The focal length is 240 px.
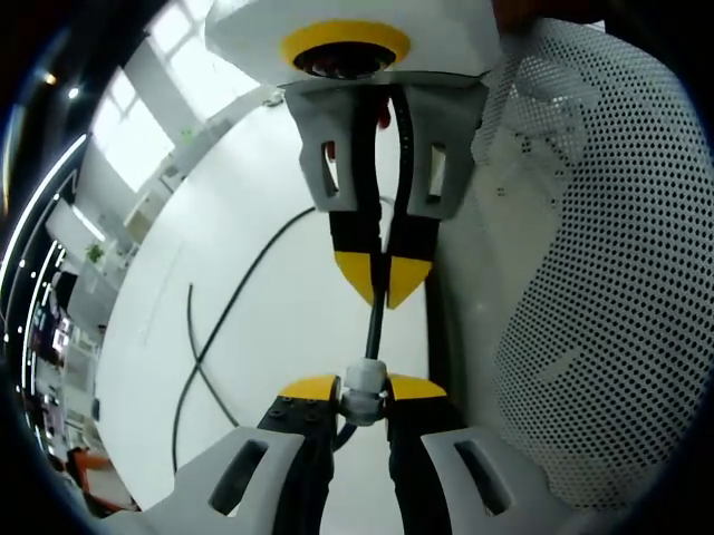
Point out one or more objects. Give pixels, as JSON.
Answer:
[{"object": "small pale-grey plastic cable gland", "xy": [365, 380]}]

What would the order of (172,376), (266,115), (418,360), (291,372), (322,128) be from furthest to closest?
(266,115) → (172,376) → (291,372) → (418,360) → (322,128)

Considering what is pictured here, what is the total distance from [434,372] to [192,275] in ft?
1.48

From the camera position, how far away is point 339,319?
0.23 metres

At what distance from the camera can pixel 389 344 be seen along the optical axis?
202 mm

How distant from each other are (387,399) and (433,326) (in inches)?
5.06

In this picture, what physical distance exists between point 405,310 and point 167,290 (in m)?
0.51

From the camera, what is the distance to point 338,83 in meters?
0.07

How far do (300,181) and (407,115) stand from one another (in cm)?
37.6

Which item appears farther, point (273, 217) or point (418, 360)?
point (273, 217)

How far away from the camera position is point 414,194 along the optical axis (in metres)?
0.09

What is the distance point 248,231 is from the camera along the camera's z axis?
38.2cm

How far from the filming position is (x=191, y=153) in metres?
1.09

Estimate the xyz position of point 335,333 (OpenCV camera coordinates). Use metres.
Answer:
(-0.025, 0.062, 0.226)

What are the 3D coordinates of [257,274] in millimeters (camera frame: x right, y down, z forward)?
(-146, 6, 311)

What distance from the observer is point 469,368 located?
0.566 feet

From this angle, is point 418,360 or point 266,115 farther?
point 266,115

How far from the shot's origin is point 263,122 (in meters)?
0.95
